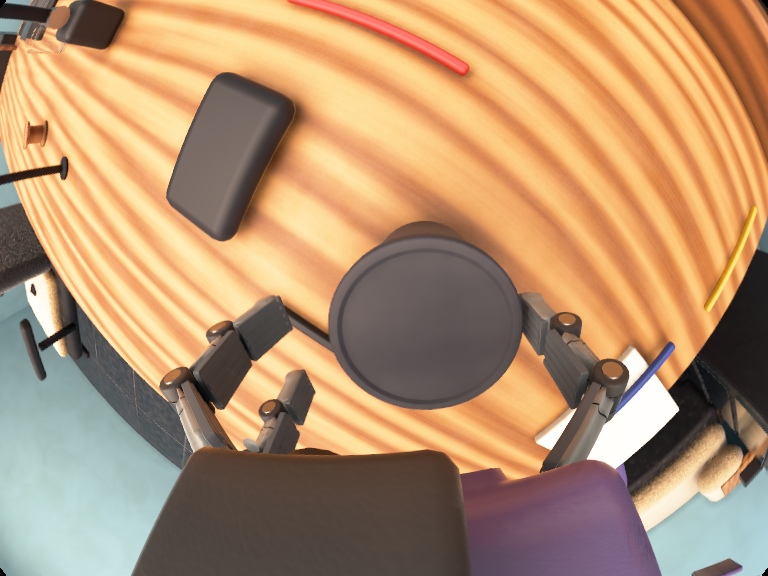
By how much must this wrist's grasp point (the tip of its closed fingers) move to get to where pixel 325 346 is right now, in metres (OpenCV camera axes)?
(-0.064, 0.031, 0.106)

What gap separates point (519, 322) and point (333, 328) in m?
0.088

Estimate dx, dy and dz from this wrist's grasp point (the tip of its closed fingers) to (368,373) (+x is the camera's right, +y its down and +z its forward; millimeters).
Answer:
(-18, 21, -8)

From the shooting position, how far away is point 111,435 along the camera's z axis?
5.643 feet

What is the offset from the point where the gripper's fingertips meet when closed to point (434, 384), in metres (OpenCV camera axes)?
(0.016, 0.027, -0.011)

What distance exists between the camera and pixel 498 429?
285mm

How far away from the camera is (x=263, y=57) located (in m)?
0.181

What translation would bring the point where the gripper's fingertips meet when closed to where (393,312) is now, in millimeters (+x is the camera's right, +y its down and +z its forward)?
(-6, -12, -22)

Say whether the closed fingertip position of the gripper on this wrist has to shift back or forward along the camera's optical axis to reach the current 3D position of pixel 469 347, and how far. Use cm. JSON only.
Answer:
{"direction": "back", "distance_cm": 2.1}

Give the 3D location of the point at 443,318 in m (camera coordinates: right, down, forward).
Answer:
(0.027, 0.014, 0.128)

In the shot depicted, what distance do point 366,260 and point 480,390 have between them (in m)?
0.089

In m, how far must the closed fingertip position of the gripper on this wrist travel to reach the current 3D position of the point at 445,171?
0.129

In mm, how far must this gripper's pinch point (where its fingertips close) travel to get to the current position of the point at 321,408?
207

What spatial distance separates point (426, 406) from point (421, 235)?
9.1 centimetres

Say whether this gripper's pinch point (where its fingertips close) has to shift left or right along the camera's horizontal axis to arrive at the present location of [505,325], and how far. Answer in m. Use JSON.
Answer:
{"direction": "right", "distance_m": 0.047}

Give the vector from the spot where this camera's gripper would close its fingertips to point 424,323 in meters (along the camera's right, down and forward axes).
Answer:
(0.009, -0.007, -0.022)

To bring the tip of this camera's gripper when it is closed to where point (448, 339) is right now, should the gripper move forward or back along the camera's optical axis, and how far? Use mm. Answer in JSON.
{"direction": "back", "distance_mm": 21}

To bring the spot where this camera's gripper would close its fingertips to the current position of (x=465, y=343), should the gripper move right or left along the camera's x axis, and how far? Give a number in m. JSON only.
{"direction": "right", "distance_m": 0.029}

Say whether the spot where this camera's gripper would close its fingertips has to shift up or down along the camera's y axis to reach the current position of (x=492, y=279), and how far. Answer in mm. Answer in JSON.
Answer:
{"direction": "up", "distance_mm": 27}

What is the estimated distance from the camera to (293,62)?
0.182 m
